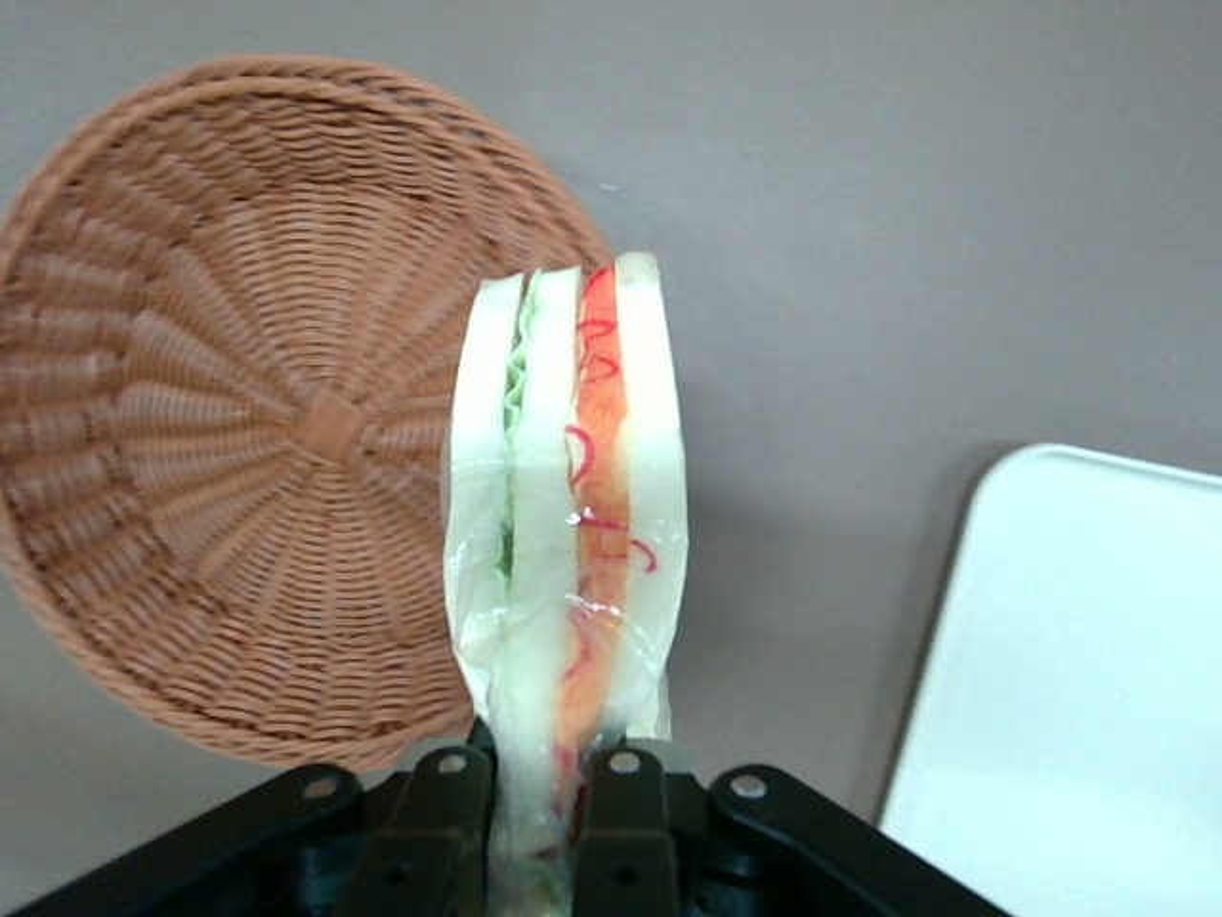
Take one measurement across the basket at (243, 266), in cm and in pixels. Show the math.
Physical span ≈ 28.7 cm
Edge pixels: (160, 725), (359, 63)
Span in the image = √((359 − 160)² + (725 − 63)²) = 691 px
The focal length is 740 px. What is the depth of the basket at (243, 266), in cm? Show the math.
Depth = focal length × physical span ÷ span in the image = 740 × 28.7 ÷ 691 = 30.7 cm
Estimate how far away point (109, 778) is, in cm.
38.8
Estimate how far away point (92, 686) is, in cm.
38.1
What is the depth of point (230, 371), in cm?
34.1
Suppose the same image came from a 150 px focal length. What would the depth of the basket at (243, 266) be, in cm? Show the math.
Depth = focal length × physical span ÷ span in the image = 150 × 28.7 ÷ 691 = 6.2 cm
